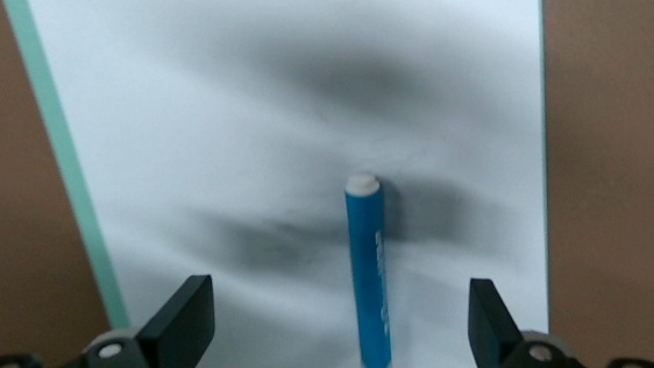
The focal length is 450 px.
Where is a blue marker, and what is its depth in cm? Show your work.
Position in the image: (372, 295)
Edge pixels: (354, 290), (385, 288)
Size in pixels = √((385 − 354)² + (290 − 288)²) = 31 px
Real size ≈ 1.5 cm
Depth = focal length × real size / size in pixels = 450 × 1.5 / 31 = 21.8 cm
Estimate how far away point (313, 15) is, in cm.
18.7
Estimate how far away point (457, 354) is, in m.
0.231
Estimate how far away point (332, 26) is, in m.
0.188
